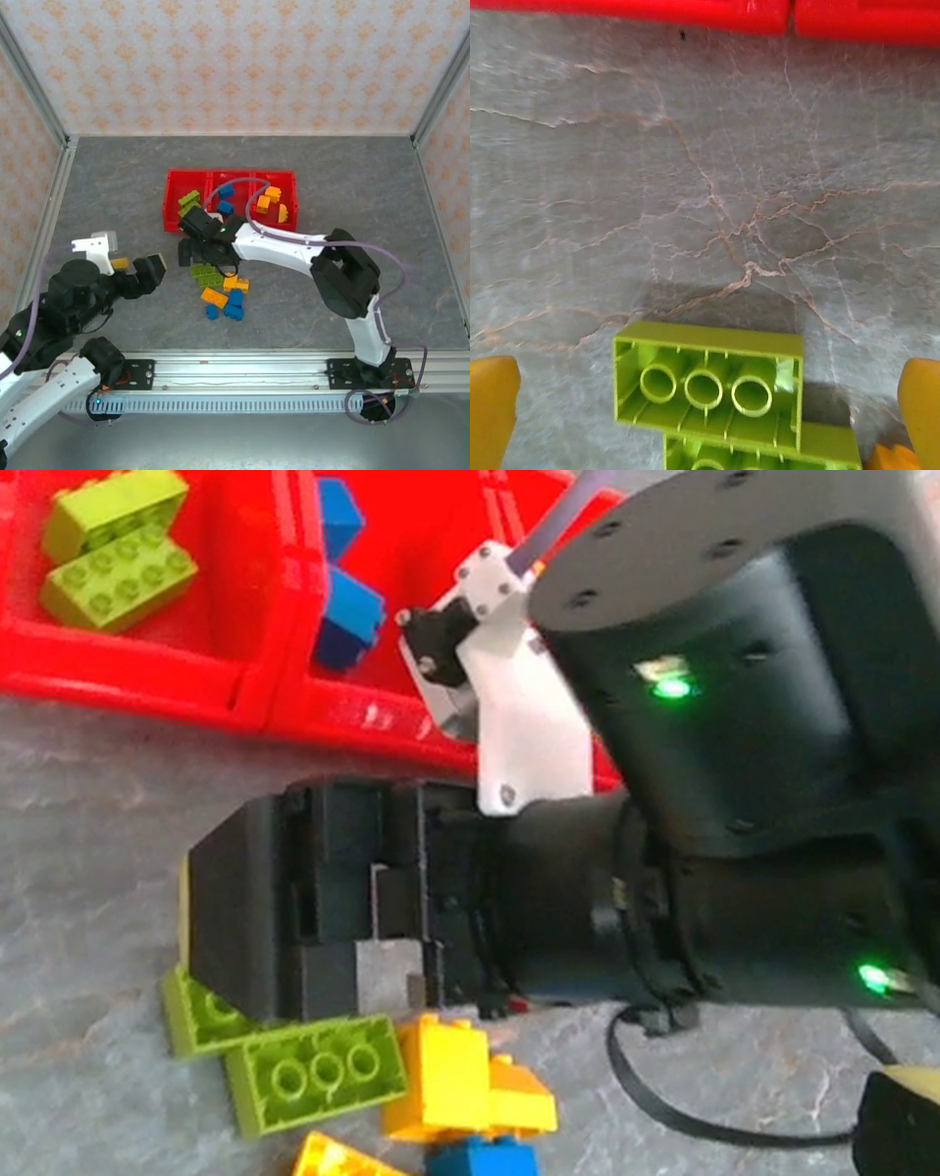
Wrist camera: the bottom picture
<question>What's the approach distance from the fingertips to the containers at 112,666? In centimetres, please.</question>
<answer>27.1 centimetres</answer>
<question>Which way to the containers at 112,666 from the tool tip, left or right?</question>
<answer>left</answer>
